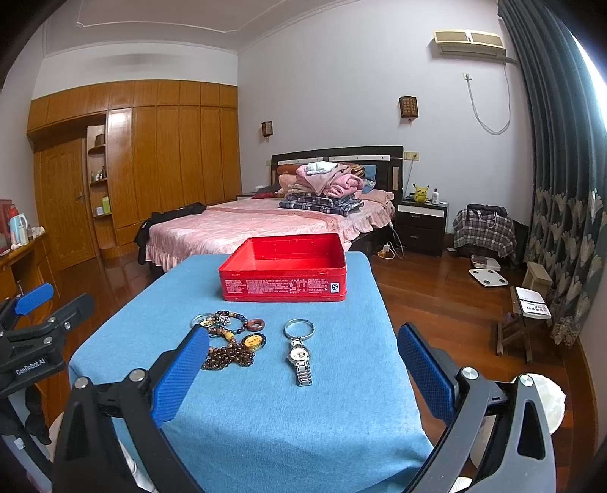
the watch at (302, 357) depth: 29 centimetres
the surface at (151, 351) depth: 29 centimetres
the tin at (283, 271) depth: 41 centimetres
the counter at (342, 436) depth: 18 centimetres
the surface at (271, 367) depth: 28 centimetres
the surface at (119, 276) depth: 199 centimetres
